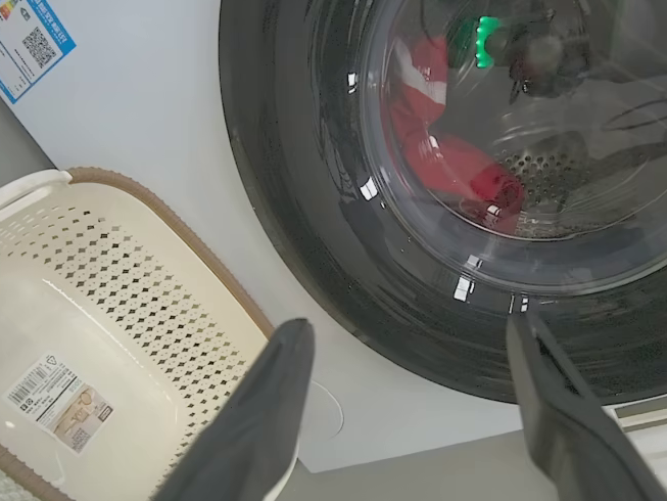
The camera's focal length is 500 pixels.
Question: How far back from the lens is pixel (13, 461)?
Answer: The camera is 12.6 in from pixel (13, 461).

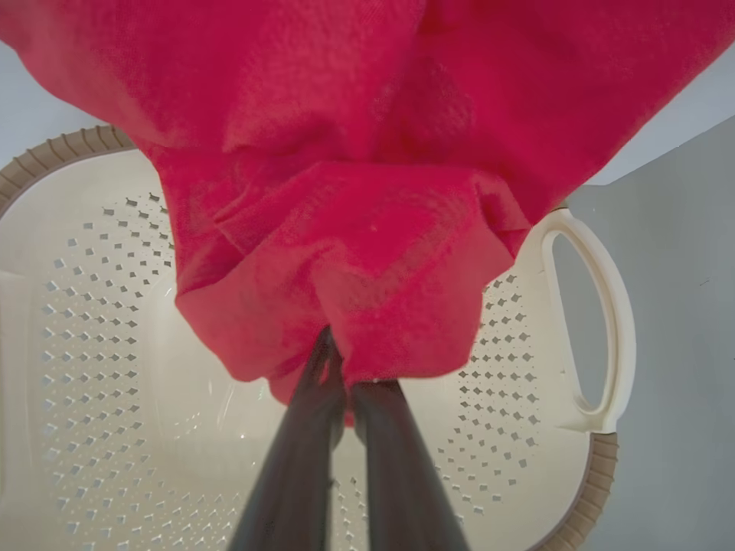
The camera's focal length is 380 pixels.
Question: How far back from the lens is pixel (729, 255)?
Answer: The camera is 15.4 in from pixel (729, 255).

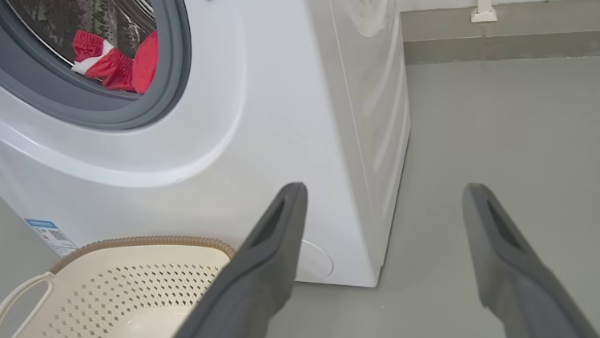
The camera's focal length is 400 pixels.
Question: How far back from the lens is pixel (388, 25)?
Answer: The camera is 23.0 in from pixel (388, 25).

